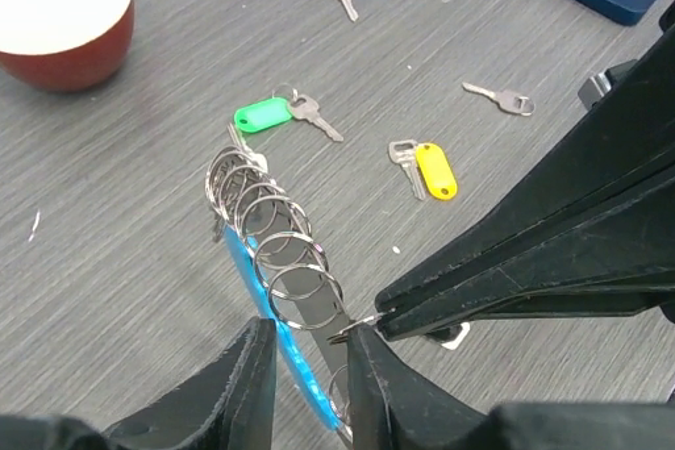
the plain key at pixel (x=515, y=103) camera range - 41.5 cm
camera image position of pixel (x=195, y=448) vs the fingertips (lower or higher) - lower
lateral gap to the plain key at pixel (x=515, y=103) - 16.1 cm to the right
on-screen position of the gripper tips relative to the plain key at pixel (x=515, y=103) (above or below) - below
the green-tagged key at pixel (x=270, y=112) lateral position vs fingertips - 3.3 cm to the left
